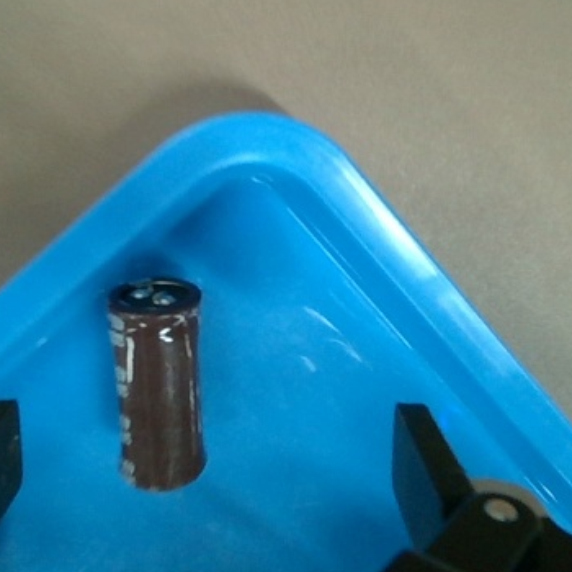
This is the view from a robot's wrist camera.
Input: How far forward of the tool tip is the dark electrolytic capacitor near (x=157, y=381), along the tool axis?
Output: 0.7 in
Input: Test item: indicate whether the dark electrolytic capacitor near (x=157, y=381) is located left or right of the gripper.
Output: left
